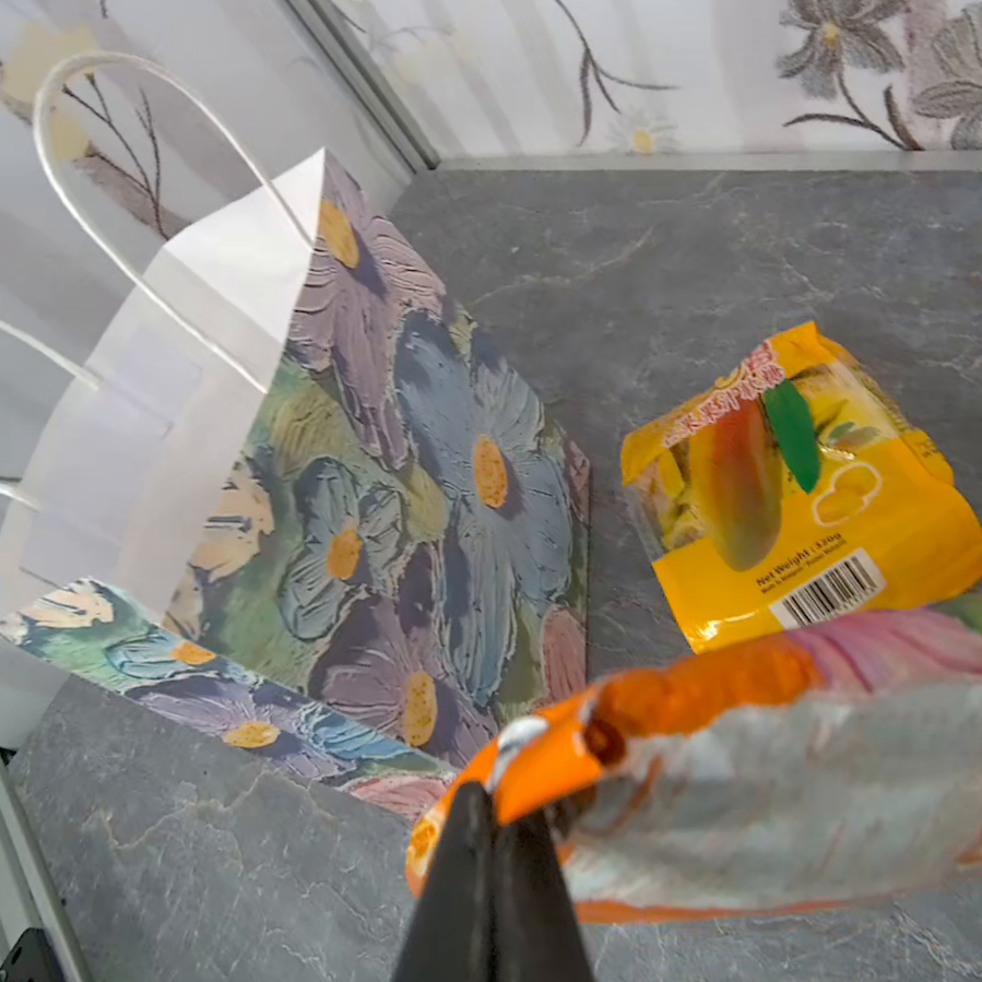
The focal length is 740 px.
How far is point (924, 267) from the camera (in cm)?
45.4
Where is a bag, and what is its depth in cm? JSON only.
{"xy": [293, 540], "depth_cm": 24.8}
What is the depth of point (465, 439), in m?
0.369
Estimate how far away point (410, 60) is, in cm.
76.6
